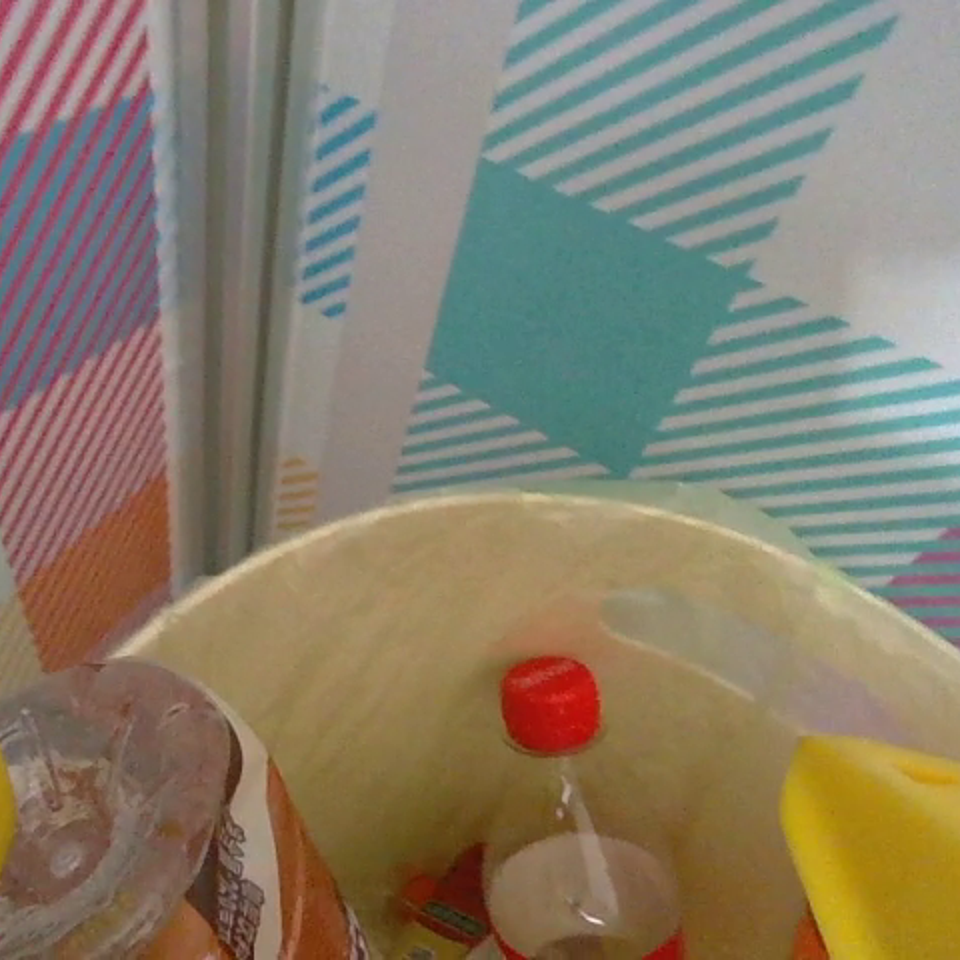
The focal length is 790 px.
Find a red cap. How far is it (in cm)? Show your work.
Location: (551, 701)
Endpoints: (503, 705), (599, 705)
Span in pixels = 599 - 503 = 96 px
Real span ≈ 2.9 cm
Depth = focal length × real span / span in pixels = 790 × 2.9 / 96 = 23.9 cm
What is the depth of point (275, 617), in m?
0.189
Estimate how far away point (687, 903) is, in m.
0.270
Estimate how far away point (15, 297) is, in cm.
23.7
